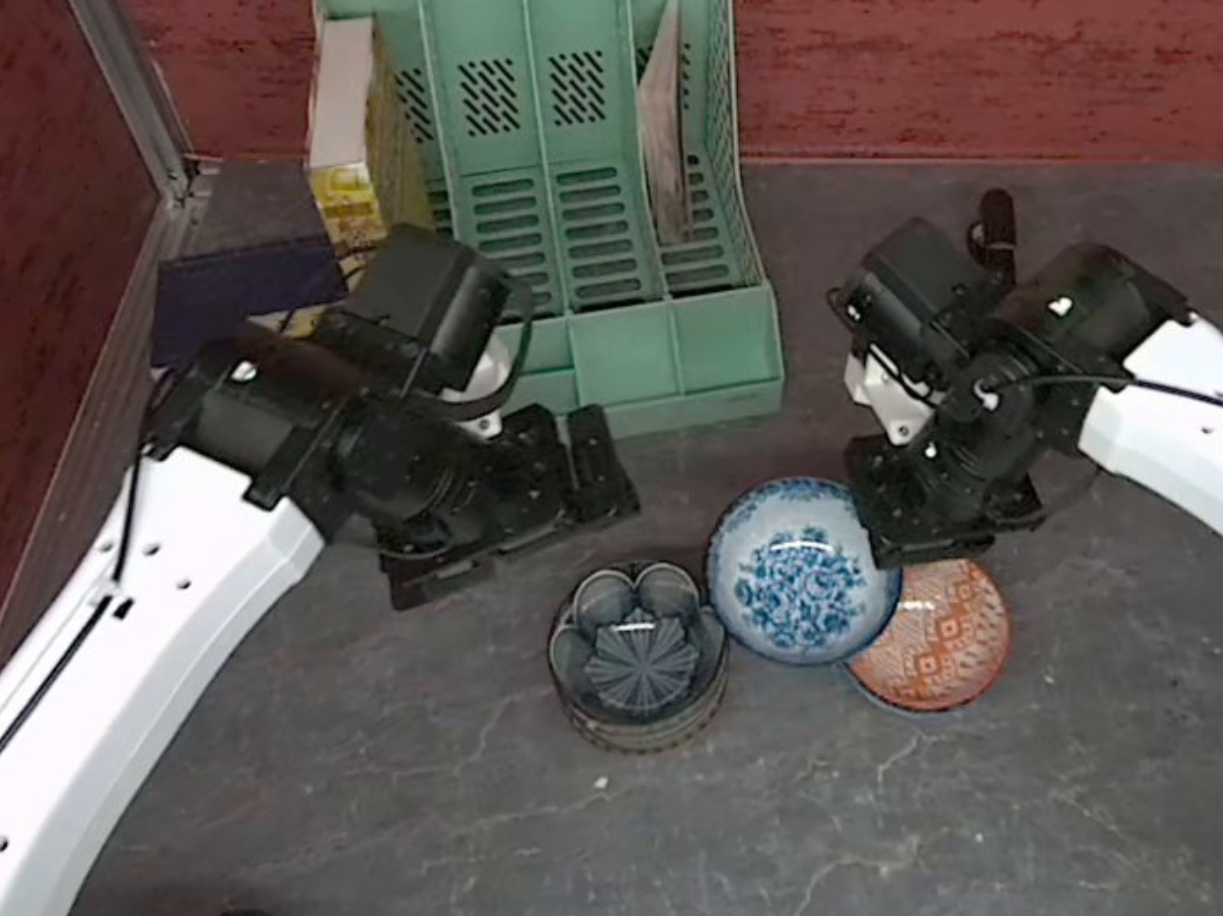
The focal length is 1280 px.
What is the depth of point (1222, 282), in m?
1.15
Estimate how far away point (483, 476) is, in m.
0.61
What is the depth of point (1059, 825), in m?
0.86
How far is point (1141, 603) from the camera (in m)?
0.95
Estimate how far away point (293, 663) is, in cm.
91.9
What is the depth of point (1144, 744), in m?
0.90
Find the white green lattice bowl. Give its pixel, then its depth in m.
(654, 740), 0.809 m
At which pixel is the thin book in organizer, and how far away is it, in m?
(670, 141), 1.125 m
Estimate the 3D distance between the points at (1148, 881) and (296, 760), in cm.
57.4
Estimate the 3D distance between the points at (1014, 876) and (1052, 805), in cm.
5.6
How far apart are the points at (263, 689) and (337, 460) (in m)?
0.51
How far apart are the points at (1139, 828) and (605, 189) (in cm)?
70.2
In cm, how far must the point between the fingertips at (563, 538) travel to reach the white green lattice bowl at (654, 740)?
17.0
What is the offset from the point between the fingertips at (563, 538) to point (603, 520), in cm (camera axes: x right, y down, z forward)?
3.3, -2.8, -9.6
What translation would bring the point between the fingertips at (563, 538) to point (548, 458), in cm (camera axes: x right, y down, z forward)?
0.5, -5.8, -9.0
